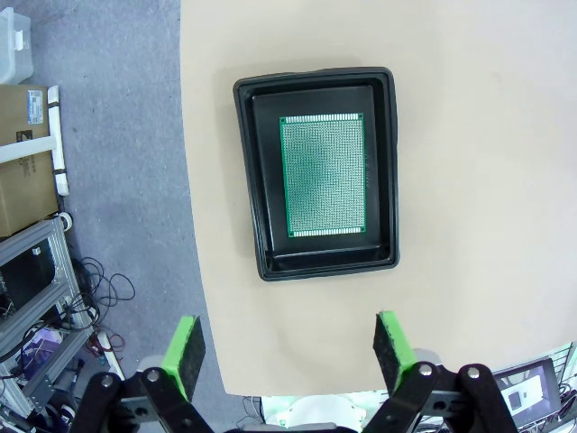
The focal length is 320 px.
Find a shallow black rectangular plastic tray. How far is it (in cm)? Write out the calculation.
Position in the image: (267, 98)
Edges: (247, 179), (396, 166)
Apparent size = sqrt((396 - 247)^2 + (179 - 166)^2) = 150 px
Physical size: about 13.4 cm
Distance from the camera = focal length * physical size / apparent size = 320 * 13.4 / 150 = 28.6 cm
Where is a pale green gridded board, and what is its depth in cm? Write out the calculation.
Position in the image: (323, 144)
Edges: (321, 114), (328, 234)
Apparent size = sqrt((328 - 321)^2 + (234 - 114)^2) = 120 px
Physical size: about 11.9 cm
Distance from the camera = focal length * physical size / apparent size = 320 * 11.9 / 120 = 31.7 cm
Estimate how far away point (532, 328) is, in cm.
37.7
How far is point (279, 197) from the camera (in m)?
0.318
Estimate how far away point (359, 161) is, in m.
0.306
